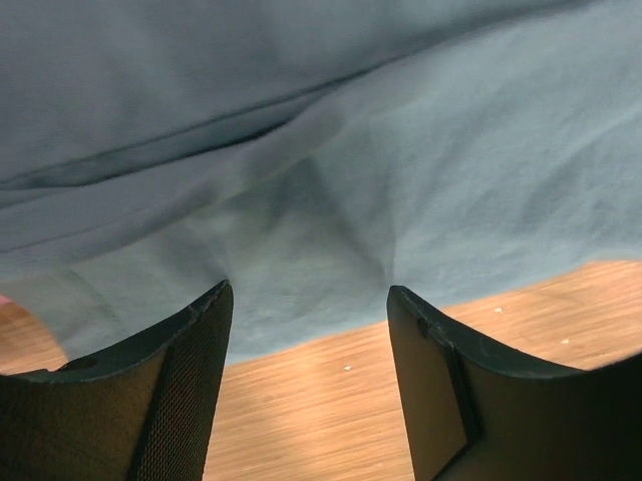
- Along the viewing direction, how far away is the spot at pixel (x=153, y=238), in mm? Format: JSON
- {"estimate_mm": 140}
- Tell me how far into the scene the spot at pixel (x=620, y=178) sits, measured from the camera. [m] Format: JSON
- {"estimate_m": 0.148}
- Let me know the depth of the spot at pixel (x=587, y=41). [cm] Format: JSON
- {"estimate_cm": 11.5}
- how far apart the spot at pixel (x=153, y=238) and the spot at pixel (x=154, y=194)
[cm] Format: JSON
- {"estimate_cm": 2.0}
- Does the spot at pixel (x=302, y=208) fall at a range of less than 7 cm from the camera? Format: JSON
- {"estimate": false}
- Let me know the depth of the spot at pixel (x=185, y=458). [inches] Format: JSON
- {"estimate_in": 3.7}
